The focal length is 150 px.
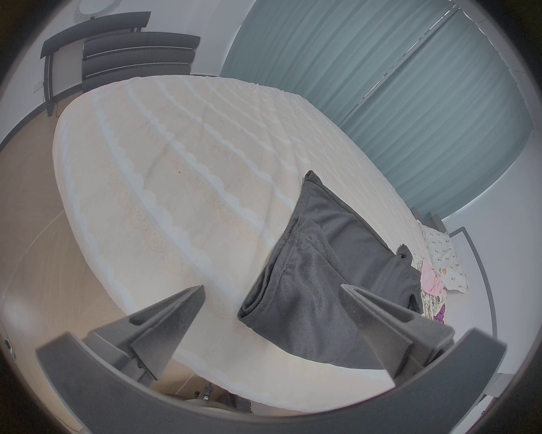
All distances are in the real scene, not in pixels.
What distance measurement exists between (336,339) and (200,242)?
0.202m

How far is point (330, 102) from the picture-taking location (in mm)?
1168

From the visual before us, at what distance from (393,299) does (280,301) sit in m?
0.305

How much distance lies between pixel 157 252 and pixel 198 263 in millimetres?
39

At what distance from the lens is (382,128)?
105.9 centimetres

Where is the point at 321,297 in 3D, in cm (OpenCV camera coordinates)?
(6.3, 10.0, 16.3)

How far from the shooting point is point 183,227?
0.133 metres

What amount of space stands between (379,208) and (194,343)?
0.625 metres

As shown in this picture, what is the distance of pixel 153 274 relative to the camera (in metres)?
0.101

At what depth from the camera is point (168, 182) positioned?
144 millimetres

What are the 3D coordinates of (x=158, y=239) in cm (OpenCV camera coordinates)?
(-10.4, 2.1, 11.6)

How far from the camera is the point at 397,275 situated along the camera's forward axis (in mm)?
299

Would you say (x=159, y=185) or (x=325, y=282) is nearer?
(x=159, y=185)

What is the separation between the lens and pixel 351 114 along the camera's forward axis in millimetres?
1130

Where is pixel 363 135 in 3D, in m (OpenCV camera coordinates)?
(0.928, -0.813, 1.189)

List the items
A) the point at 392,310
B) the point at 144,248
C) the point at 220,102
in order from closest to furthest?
the point at 392,310 < the point at 144,248 < the point at 220,102

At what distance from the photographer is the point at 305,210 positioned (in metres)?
0.233

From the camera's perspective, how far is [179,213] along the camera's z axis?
0.137m

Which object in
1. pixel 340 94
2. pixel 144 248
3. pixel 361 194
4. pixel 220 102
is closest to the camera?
pixel 144 248

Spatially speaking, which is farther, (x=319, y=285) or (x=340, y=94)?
(x=340, y=94)

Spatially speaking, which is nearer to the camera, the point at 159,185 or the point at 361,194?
the point at 159,185

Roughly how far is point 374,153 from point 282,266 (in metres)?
1.657

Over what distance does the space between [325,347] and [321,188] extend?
0.263 m
